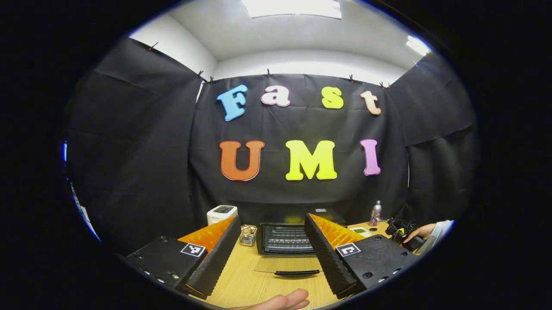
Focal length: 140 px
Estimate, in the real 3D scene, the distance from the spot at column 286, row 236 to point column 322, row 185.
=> 42 cm.
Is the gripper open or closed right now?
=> The gripper is open, with a wide gap between its two jaws.
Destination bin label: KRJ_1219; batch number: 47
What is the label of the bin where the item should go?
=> KRJ_1219
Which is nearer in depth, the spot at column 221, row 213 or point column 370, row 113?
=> The spot at column 221, row 213.
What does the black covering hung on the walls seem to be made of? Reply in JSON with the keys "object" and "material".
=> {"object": "black wall covering", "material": "fabric"}
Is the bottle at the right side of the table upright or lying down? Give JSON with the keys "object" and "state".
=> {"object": "bottle", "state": "upright"}
